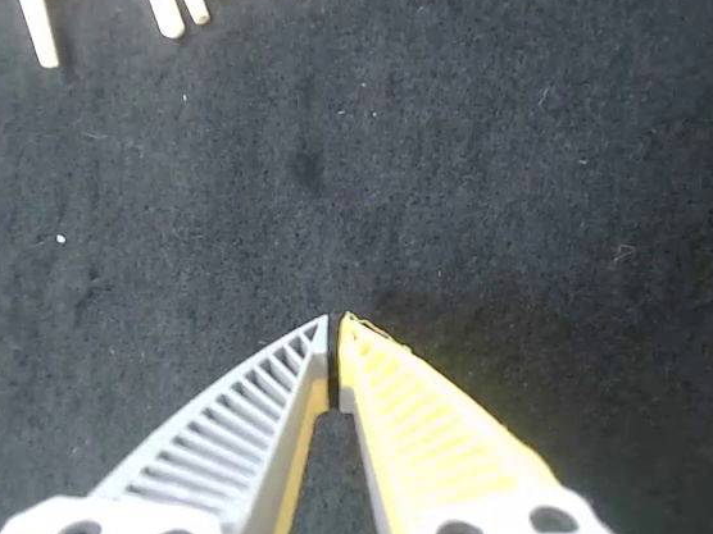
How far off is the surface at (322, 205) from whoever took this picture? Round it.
around 6 inches
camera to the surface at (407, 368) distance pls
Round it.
around 5 inches
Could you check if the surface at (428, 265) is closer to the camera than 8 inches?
yes
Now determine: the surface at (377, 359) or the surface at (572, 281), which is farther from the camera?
the surface at (572, 281)
